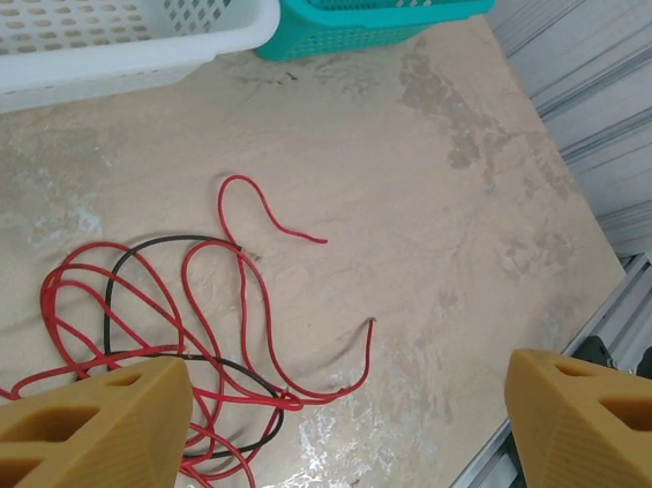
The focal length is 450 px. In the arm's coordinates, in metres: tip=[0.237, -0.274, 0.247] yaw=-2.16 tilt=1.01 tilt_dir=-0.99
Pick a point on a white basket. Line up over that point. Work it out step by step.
White basket: at (87, 15)
Where the gripper would land: (144, 399)
Offset right in the image ≈ -0.089 m
Offset up in the image ≈ 0.257 m
Image right, in the arm's axes = (cos(yaw), sin(yaw)) = (cos(-2.16), sin(-2.16)) = (-0.556, -0.831)
Image up, in the arm's axes = (-sin(yaw), cos(yaw)) = (0.831, -0.556)
Move = offset right · image right + offset up · image up = -0.089 · (-0.556, -0.831) + 0.257 · (0.831, -0.556) = (0.263, -0.069) m
Target = tip + move = (0.237, -0.274) + (0.263, -0.069) = (0.500, -0.343) m
Distance to move = √(0.263² + (-0.069)²) = 0.272 m
Already lined up (within 0.02 m)? 0.272 ≥ 0.02, so no
